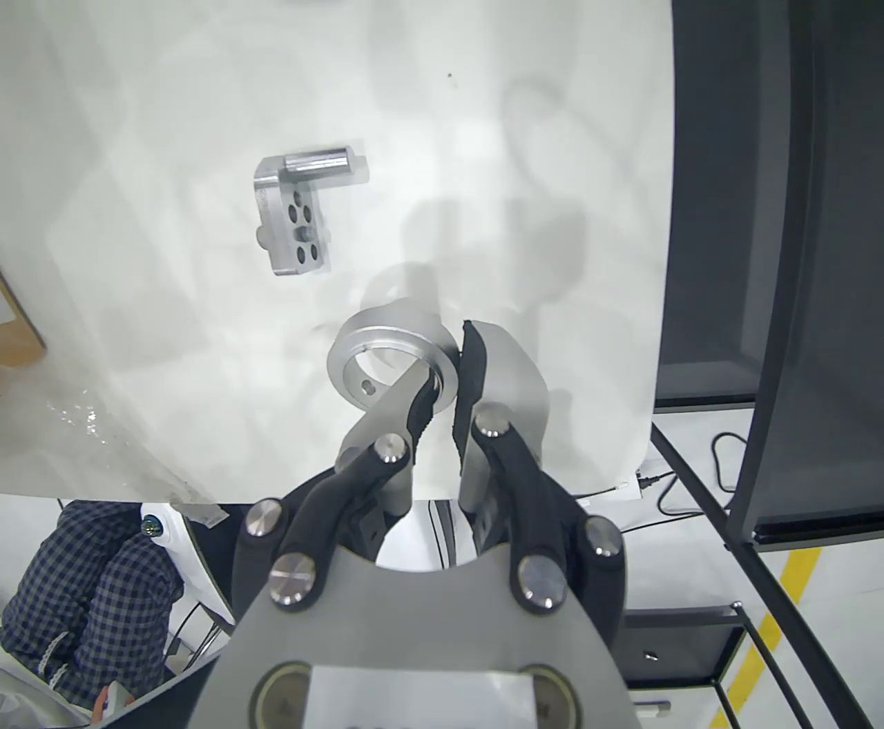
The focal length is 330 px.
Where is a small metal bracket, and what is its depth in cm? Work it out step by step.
Position in the image: (290, 234)
Opposite edges: (302, 153), (308, 271)
Apparent size = √((308 − 302)² + (271 − 153)²) = 118 px
Actual size ≈ 4.2 cm
Distance from the camera = focal length × actual size ÷ apparent size = 330 × 4.2 ÷ 118 = 11.7 cm
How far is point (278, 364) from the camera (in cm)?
16.2
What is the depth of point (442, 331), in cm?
12.3
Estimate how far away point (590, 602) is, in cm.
5.8
